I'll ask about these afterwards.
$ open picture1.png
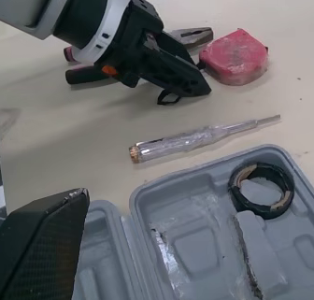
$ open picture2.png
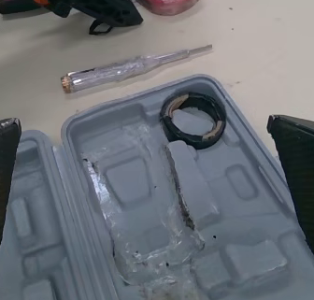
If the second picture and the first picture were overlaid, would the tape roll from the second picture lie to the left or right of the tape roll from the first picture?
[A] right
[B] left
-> [B]
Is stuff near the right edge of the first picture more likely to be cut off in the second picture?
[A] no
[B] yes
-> [A]
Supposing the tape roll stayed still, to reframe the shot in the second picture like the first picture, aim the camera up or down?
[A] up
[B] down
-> [A]
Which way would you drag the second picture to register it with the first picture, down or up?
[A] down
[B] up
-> [A]
